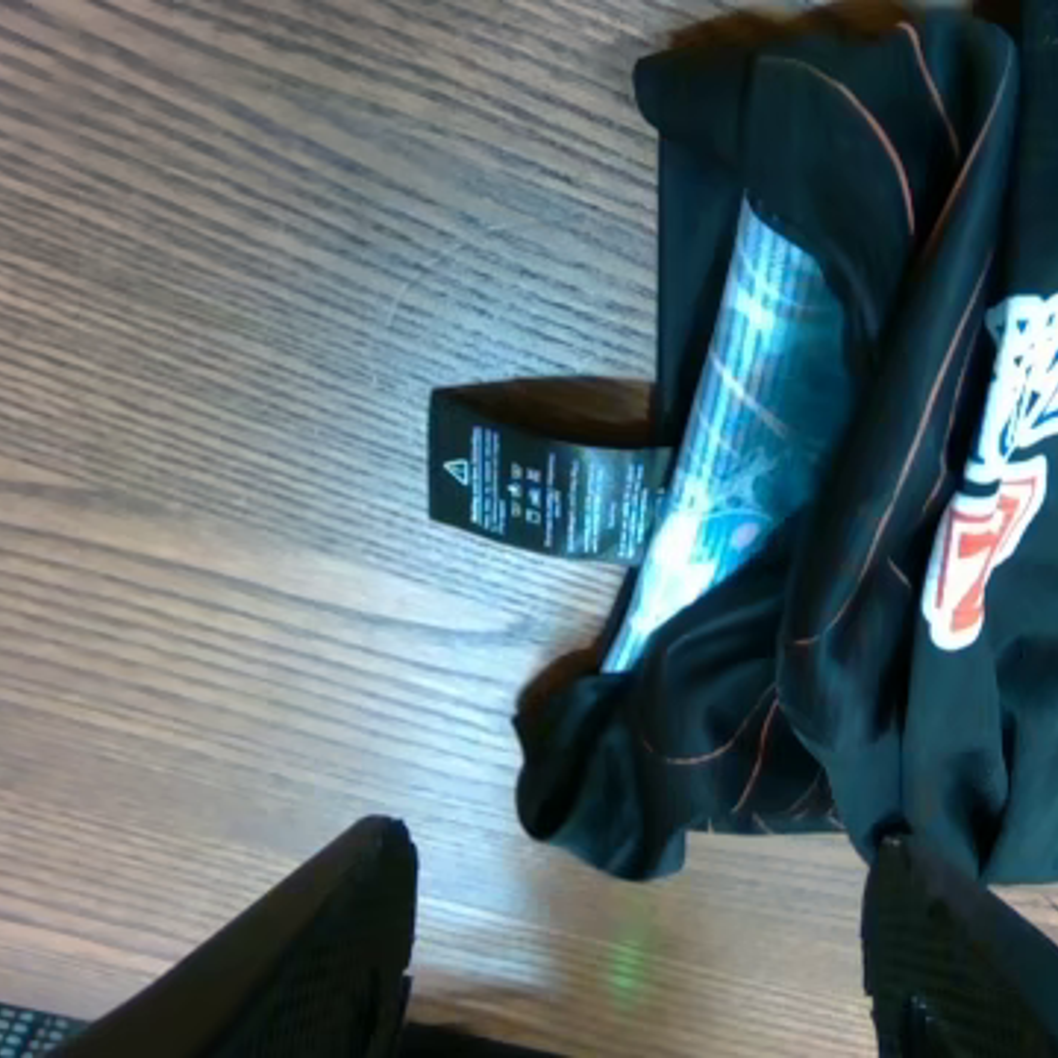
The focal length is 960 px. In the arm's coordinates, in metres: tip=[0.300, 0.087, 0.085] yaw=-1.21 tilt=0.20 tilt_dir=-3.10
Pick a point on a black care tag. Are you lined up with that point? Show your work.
Black care tag: pixel (562, 498)
Spot straight below the gripper: (677, 421)
Error right in the picture ≈ -0.021 m
Error up in the picture ≈ -0.019 m
Picture right, in the arm's axes = (cos(yaw), sin(yaw)) = (cos(-1.21), sin(-1.21)) = (0.353, -0.936)
Picture up, in the arm's axes = (-sin(yaw), cos(yaw)) = (0.936, 0.353)
Move = error right · picture right + error up · picture up = -0.021 · (0.353, -0.936) + (-0.019) · (0.936, 0.353) = (-0.025, 0.013) m
Goal = tip + move = (0.300, 0.087) + (-0.025, 0.013) = (0.275, 0.100) m
Length of the move = √((-0.025)² + 0.013²) = 0.028 m
Lined up (within 0.02 m)? 0.028 ≥ 0.02, so no
